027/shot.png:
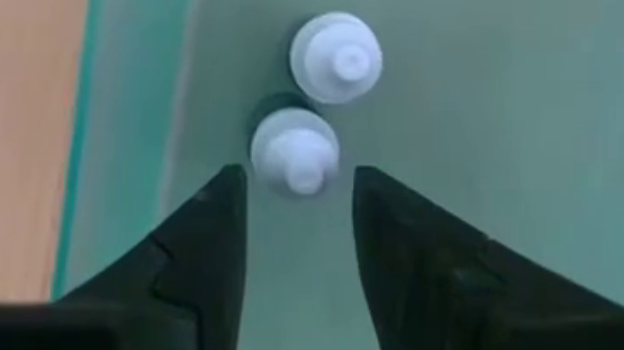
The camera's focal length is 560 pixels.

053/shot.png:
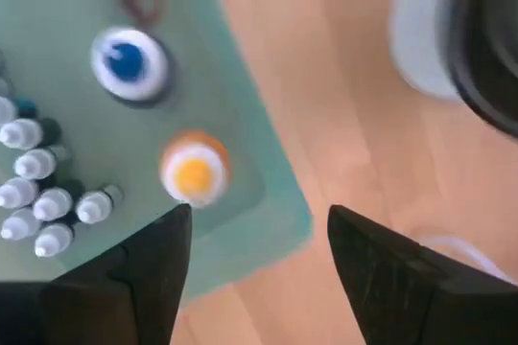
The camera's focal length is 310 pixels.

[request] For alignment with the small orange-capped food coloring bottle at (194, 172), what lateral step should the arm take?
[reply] Left by 0.027 m
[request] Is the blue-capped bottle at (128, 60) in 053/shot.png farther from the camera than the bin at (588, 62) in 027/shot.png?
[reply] No
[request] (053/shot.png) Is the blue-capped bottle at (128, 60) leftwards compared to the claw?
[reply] Yes
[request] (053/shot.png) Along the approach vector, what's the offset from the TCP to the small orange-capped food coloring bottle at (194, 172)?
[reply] 0.027 m
